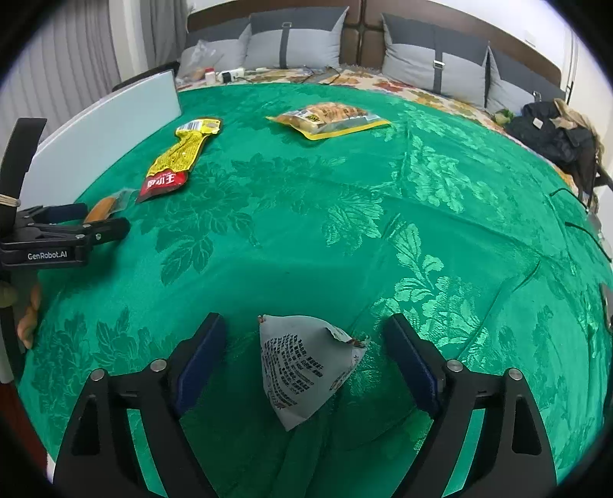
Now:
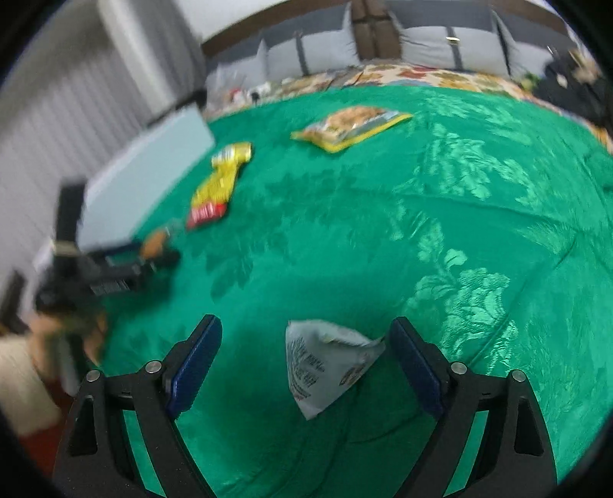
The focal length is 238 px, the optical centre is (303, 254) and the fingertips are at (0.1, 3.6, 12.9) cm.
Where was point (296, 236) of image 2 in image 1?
[264, 221]
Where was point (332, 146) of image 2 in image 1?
[309, 135]
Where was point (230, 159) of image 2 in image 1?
[196, 129]
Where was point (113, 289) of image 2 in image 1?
[53, 260]
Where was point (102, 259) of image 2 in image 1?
[45, 224]
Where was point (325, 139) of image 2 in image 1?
[303, 127]
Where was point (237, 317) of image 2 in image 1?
[191, 306]
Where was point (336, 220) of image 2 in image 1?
[309, 210]
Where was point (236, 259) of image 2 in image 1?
[193, 238]
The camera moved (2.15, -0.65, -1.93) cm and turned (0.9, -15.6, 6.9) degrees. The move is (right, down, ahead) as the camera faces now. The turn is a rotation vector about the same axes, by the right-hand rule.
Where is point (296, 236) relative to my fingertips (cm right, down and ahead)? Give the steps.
Same point in image 1: (264, 221)
Lens distortion: small
Corrected for the turn = (264, 221) rotated by (-0.9, 15.6, -6.9) degrees = (326, 226)
Parallax in x = 326 - 296 = 30 px
Pixels from centre = 326 - 303 = 23 px
Depth = (focal length · move right - pixels from centre · move ahead) / parallax = (238 · 2.15 - 23 · (-1.93)) / 30 = (511.7 - (-44.39)) / 30 = 556.09 / 30 = 18.5 cm
Right of the camera = (x - centre x) · depth / focal length = (296 - 303) · 18.5 / 238 = -0.5 cm
Down from the camera = (y - centre y) · depth / focal length = (236 - 254) · 18.5 / 238 = -1.4 cm
Offset = (right, down, depth) - fingertips = (-0.5, -1.4, 18.5) - (0.1, 3.6, 12.9) = (-0.6, -5.0, 5.6) cm
Between the fingers? no
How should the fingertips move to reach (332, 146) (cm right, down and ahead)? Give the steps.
Same point in image 1: (309, 135)
Lens distortion: too large to triangulate
Depth ≈ 24.2 cm
Right of the camera ≈ 3.2 cm
Down from the camera ≈ -11.9 cm
Offset = (right, down, depth) - fingertips = (3.2, -11.9, 24.2) - (0.1, 3.6, 12.9) = (3.1, -15.5, 11.3) cm
Between the fingers? no
